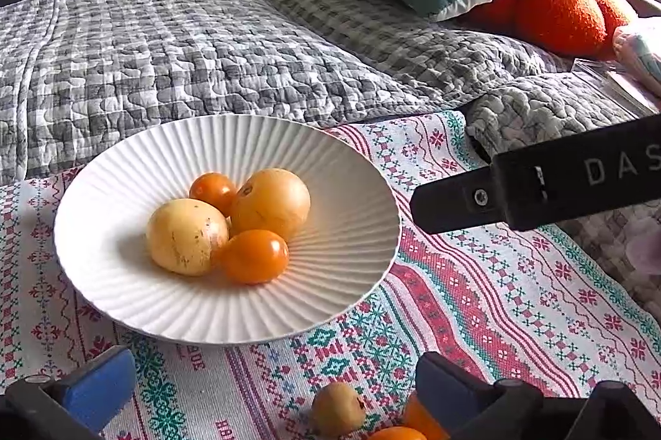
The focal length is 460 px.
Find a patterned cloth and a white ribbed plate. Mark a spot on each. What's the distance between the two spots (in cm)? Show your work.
Patterned cloth: pixel (507, 295), depth ≈ 27.7 cm
White ribbed plate: pixel (141, 295), depth ≈ 23.9 cm
Gap in the image plane ≈ 22.4 cm
Depth gap = 27.7 − 23.9 = 3.8 cm
Distance = √(gap in the image plane² + depth gap²) = √(22.4² + 3.8²) = 22.7 cm
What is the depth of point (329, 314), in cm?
21.9
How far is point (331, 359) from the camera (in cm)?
24.3
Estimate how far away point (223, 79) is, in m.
0.39
